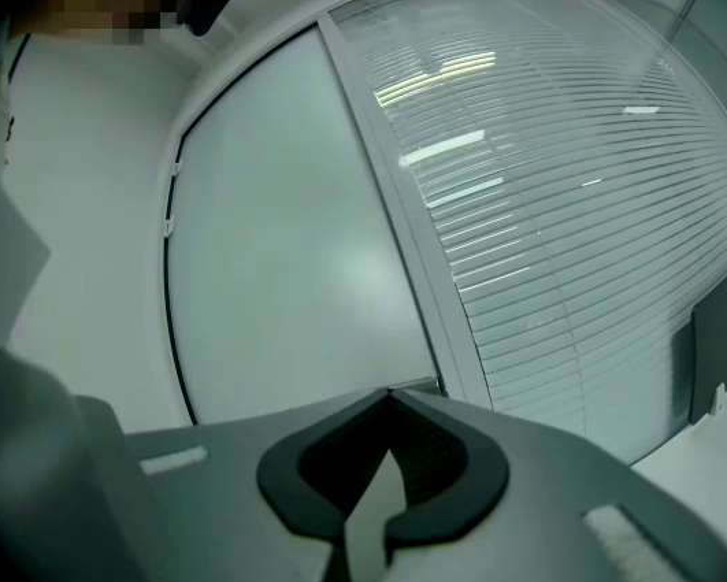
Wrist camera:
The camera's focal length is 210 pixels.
Quick one: the surface at column 563, row 323 nearer the lens than the surface at column 284, row 134? Reply YES or NO.
YES.
How far back from the lens is the surface at column 541, row 312 (centimetres)?
Around 22.5 centimetres.
The surface at column 349, row 137 is how far from the camera (centimetres)?
Around 35.8 centimetres.
What distance is the surface at column 229, row 310 from the camera at (centimetres)?
Around 46.1 centimetres.
I want to know how far the surface at column 225, row 275 is from the camera. (in centimetres)
Around 47.2 centimetres.
how far apart the surface at column 229, row 310 and the surface at column 541, row 312
(in centimetres)
Around 61.6 centimetres.
So how far is the surface at column 225, row 275 from the surface at column 563, row 323 (centimetres)?
Around 68.0 centimetres.
